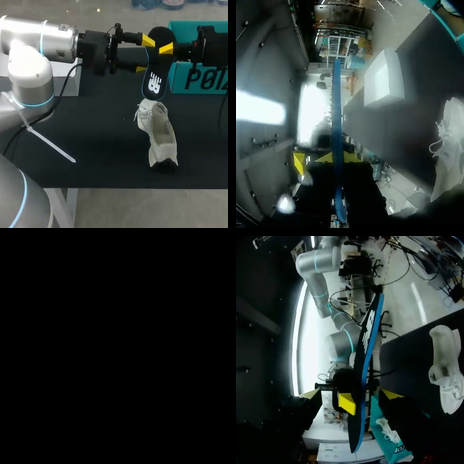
what depth is the spot at pixel column 315, row 102 at
(Unit: m) Reply in plain English.
=> Somewhere near 4.41 m.
Judging from the image, how far is the spot at pixel column 286, row 73 from the spot at pixel column 393, row 191 in m? Reply in plain English.
=> Approximately 4.81 m.
Is it the spot at pixel column 393, row 191 or the spot at pixel column 325, row 93 that's farther from the camera? Reply in plain English.
=> The spot at pixel column 325, row 93, it's more distant.
Tell me the distance from the viewpoint to the spot at pixel column 329, row 44. (Unit: m) Reply in plain English.
=> Depth: 2.94 m.
At what distance from the camera does the spot at pixel column 282, row 100 appear in m? Reply in plain English.
=> Depth: 3.15 m.
The spot at pixel column 358, row 59: less than 2 m from camera? (Y/N)
=> N
